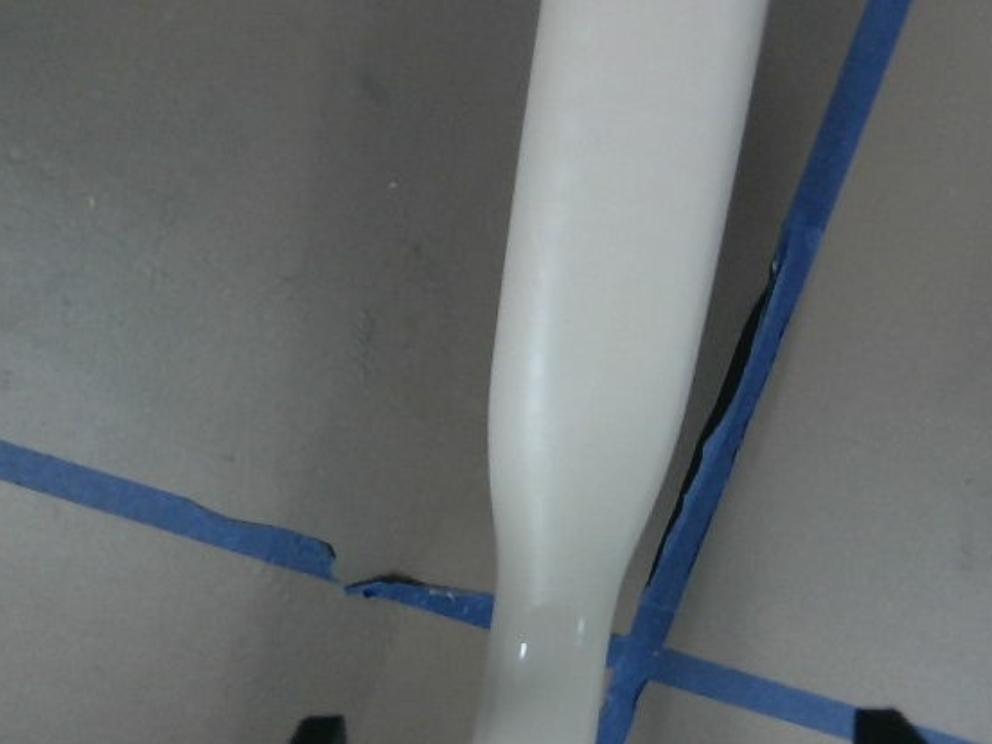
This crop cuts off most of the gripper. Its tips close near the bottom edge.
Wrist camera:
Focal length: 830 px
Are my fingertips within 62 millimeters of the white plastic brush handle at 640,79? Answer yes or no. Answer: No.
